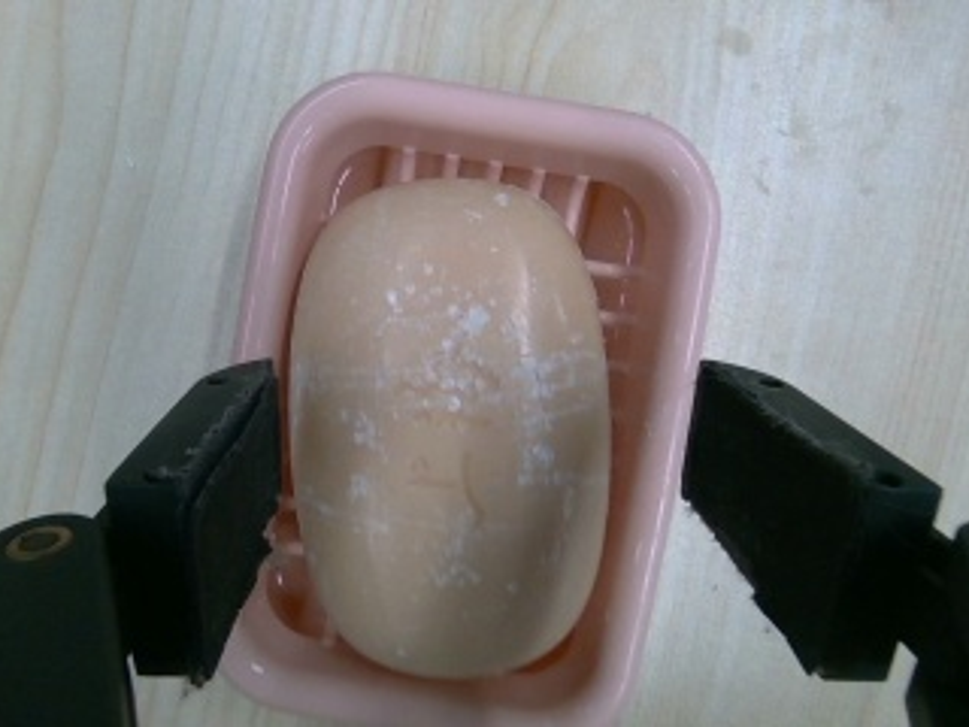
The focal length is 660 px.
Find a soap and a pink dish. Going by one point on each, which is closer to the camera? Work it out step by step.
Soap: at (452, 386), depth ≈ 8.9 cm
Pink dish: at (380, 128), depth ≈ 12.9 cm
Comparison: 8.9 < 12.9
Closer: soap
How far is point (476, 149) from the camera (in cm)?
13.0
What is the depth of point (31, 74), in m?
0.15
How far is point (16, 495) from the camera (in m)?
0.16
